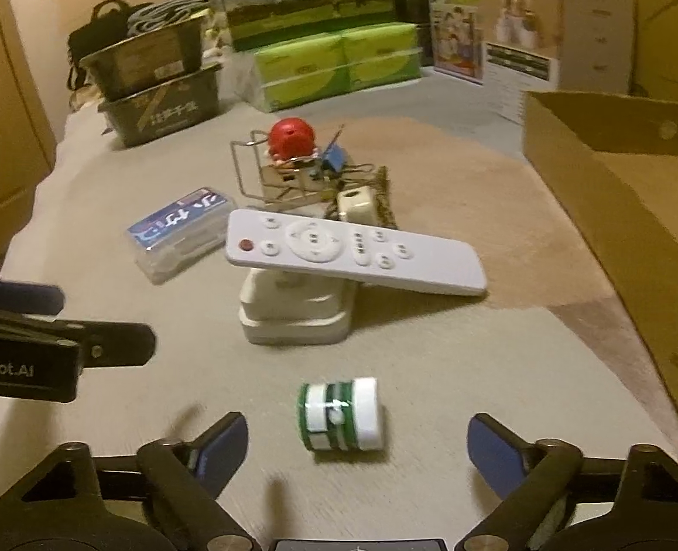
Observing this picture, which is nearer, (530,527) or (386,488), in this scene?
(530,527)

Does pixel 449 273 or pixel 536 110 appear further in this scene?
pixel 536 110

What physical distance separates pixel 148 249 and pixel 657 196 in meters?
0.420

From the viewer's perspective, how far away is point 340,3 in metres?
0.594

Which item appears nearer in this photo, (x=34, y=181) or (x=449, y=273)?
(x=449, y=273)

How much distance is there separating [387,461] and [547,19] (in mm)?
422

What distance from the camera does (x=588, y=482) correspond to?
7.3 cm

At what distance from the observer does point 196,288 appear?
294 mm

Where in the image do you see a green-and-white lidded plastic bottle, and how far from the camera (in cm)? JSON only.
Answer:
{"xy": [341, 417], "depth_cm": 16.7}

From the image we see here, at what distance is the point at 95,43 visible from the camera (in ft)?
4.028

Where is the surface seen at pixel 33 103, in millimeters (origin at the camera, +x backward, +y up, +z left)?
(-1352, 721, 1230)

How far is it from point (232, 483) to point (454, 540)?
0.099 metres

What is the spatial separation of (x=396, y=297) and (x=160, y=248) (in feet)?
0.565

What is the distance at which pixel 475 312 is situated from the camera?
0.238 meters

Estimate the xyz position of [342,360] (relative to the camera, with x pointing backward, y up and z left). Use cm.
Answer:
(-22.5, -4.4, -0.2)

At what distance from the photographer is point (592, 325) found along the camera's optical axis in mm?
216

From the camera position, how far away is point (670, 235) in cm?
16.4

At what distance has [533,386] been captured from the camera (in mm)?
194
